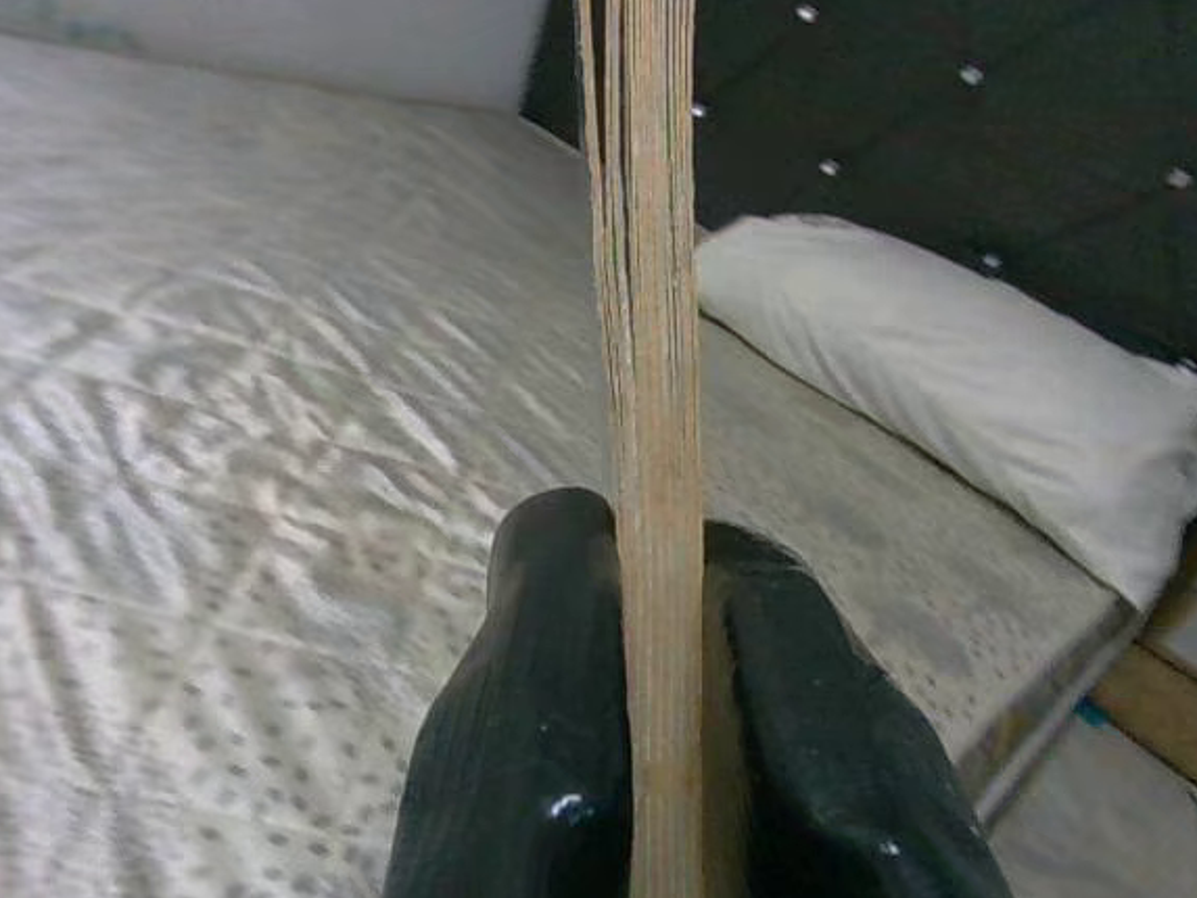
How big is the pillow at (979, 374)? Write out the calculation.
Real span ≈ 58.4 cm
Endpoints: (749, 219), (1187, 515)
Span in pixels = sqrt((1187 - 749)^2 + (515 - 219)^2) = 529 px
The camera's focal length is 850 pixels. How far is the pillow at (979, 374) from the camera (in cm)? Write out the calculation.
Distance from the camera = focal length * real span / span in pixels = 850 * 58.4 / 529 = 93.8 cm
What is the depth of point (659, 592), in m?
0.073
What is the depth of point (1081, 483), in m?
0.841
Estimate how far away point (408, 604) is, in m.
0.477
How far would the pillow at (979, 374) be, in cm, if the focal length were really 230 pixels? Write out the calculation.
Distance from the camera = focal length * real span / span in pixels = 230 * 58.4 / 529 = 25.4 cm
